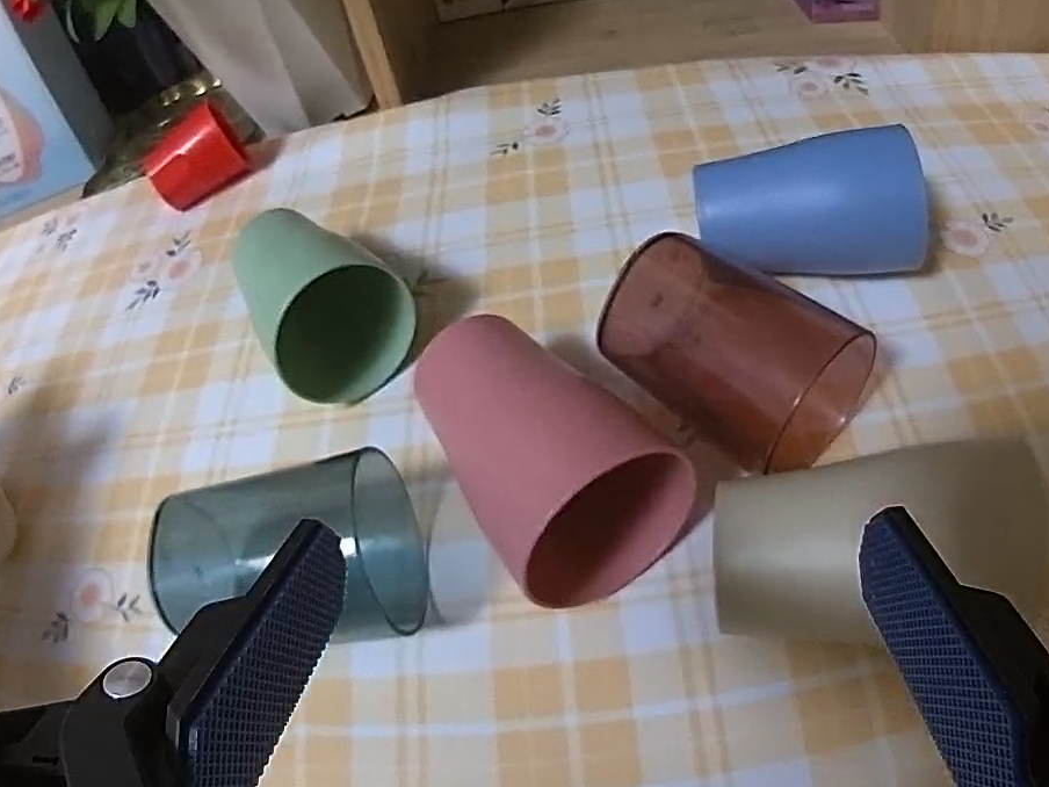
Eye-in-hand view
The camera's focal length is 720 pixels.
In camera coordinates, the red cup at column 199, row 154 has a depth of forty-three centimetres.
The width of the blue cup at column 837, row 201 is six centimetres.
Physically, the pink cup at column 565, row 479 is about twelve centimetres in length.
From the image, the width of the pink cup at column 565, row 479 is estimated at six centimetres.
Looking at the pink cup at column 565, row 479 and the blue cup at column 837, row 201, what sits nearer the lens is the pink cup.
